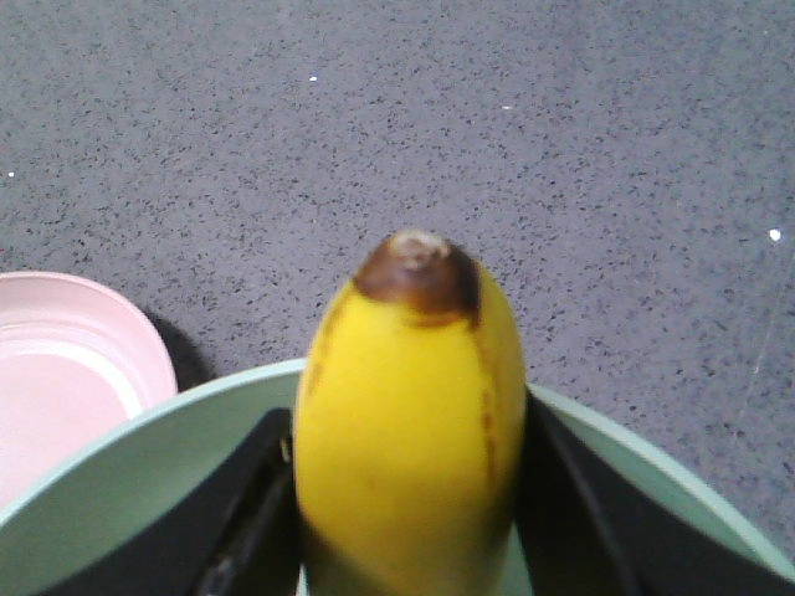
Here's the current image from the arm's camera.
- the bowl at (137,472) lateral offset relative to the gripper (millimetres): left: 66
- the banana depth value (millimetres): 79
- forward reach from the fingertips to the bowl at (137,472) (millimetres): 26
